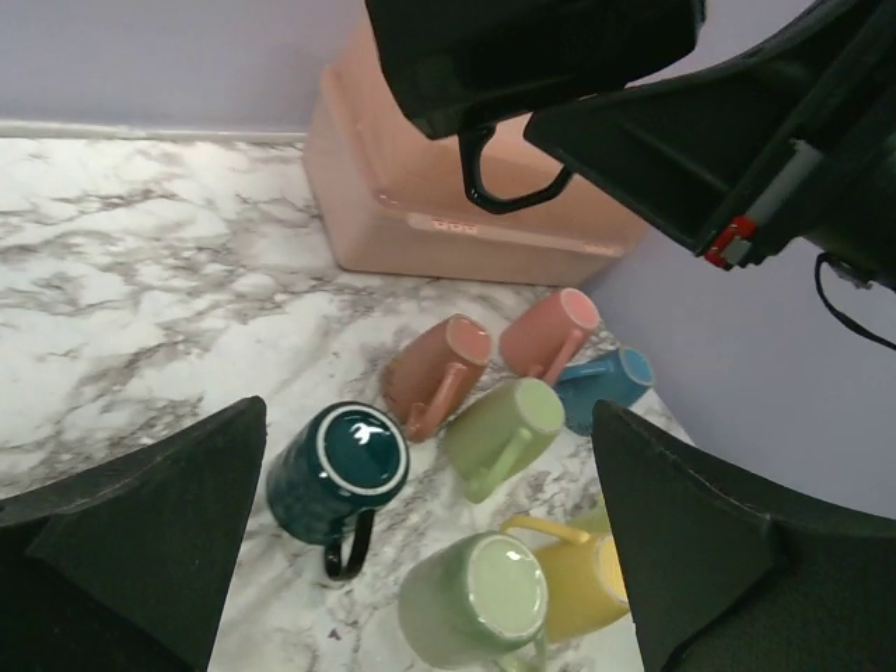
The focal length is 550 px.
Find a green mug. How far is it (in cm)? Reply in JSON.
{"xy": [473, 601], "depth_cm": 37.2}
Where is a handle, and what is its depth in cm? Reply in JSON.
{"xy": [483, 483], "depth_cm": 49.2}
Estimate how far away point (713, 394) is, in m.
0.80
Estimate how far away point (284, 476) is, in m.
0.40
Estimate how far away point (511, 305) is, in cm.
74.0
